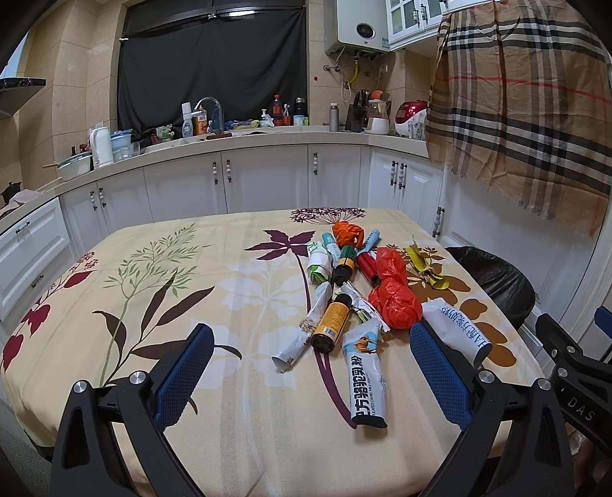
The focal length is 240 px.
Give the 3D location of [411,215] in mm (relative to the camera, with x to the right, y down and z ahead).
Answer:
(449, -146, 961)

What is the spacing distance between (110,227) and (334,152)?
4.407 ft

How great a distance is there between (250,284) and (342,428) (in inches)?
8.29

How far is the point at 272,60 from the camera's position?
1.358 meters

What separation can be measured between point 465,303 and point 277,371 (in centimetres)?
24.0

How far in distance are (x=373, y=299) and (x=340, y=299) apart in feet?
0.117

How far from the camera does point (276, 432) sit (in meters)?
0.141

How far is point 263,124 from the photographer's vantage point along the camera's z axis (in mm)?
1555

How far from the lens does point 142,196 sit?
41.61 inches

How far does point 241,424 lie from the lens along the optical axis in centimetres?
14.4

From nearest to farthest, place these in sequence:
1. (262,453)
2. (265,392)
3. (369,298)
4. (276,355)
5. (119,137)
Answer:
(262,453)
(265,392)
(276,355)
(369,298)
(119,137)

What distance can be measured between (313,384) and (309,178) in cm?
116.4

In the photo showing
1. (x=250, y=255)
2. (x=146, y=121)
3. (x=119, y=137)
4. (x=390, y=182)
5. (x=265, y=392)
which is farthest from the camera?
(x=146, y=121)

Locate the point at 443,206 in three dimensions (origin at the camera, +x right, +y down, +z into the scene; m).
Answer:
(0.490, -0.157, 0.760)

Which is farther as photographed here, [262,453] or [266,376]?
[266,376]

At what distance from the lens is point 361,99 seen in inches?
54.49

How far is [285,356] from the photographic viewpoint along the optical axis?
0.195 m

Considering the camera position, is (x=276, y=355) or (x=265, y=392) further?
(x=276, y=355)

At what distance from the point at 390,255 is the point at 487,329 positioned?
15.1cm

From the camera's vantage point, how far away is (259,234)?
1.471ft

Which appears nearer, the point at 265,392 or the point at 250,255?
the point at 265,392

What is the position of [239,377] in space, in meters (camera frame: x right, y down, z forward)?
(-0.059, 0.112, 0.184)

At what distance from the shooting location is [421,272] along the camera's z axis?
0.305 metres
